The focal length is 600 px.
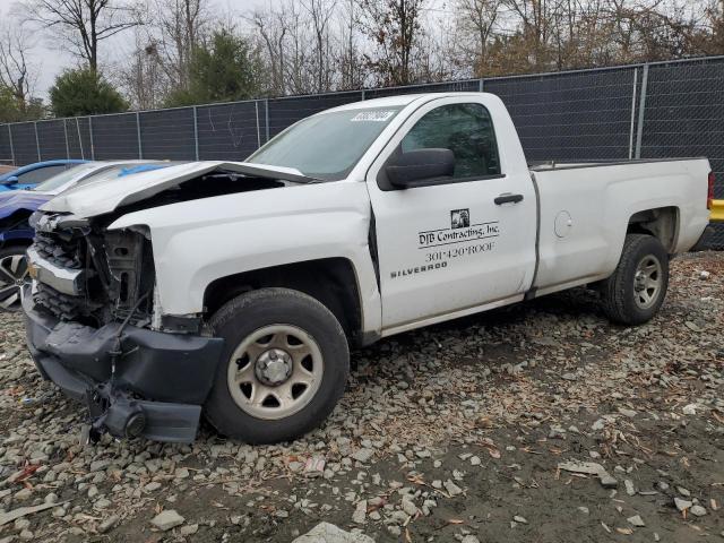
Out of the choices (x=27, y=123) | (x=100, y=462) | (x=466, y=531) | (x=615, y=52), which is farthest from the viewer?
(x=27, y=123)

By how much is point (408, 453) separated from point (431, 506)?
1.58 ft

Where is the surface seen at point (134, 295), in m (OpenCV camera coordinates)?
(-1.16, 0.12, 3.06)

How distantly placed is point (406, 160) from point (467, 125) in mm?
978

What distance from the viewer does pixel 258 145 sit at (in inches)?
549

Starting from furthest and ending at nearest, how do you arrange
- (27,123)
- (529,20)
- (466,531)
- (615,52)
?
(27,123), (529,20), (615,52), (466,531)

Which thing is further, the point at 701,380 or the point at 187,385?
the point at 701,380

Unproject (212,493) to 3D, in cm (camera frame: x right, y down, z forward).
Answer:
(-73, 108, 292)

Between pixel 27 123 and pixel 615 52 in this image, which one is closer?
pixel 615 52

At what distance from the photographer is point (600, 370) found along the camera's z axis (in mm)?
4449

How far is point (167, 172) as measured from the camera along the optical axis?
3316 mm

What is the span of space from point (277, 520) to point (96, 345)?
1.22m

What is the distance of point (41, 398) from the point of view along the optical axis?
13.2 feet

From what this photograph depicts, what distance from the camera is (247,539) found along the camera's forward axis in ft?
8.54

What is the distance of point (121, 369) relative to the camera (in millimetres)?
2963

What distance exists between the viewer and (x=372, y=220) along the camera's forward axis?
3525 millimetres

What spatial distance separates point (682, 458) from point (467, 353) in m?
1.79

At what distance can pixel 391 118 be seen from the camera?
392cm

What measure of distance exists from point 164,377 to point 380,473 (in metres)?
1.20

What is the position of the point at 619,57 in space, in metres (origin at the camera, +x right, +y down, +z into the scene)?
(6.85, -5.71, 16.02)

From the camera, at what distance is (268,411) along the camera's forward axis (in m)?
3.24

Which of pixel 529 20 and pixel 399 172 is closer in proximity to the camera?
pixel 399 172

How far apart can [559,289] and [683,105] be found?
5.66m
